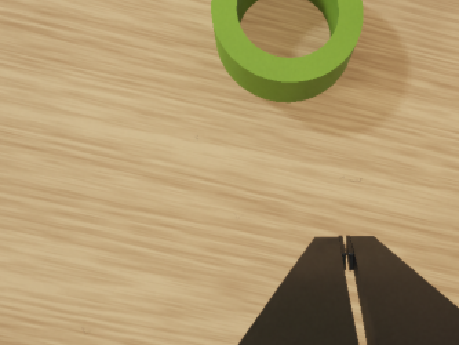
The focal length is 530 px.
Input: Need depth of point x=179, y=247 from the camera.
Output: Close to 17.3 centimetres.
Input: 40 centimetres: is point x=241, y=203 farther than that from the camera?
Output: No
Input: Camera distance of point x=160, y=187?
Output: That's 17.7 centimetres.
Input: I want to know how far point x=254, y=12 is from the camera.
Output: 18.8 centimetres or so.
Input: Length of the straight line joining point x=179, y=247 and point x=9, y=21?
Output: Roughly 9.5 centimetres.
